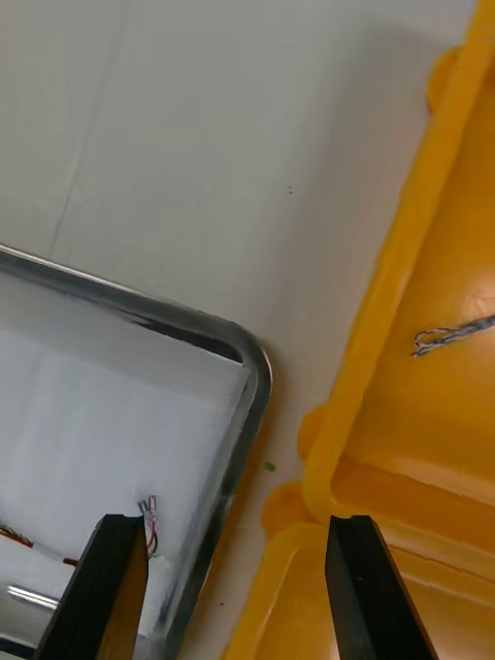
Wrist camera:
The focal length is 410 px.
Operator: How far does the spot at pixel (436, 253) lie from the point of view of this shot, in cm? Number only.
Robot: 27.1
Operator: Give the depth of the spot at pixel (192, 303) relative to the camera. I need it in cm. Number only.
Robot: 27.7
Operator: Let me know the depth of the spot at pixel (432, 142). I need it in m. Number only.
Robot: 0.200
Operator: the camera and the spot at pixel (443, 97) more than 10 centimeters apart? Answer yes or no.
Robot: Yes.
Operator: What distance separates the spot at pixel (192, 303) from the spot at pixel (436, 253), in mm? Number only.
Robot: 168
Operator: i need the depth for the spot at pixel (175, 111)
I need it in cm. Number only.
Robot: 26.6
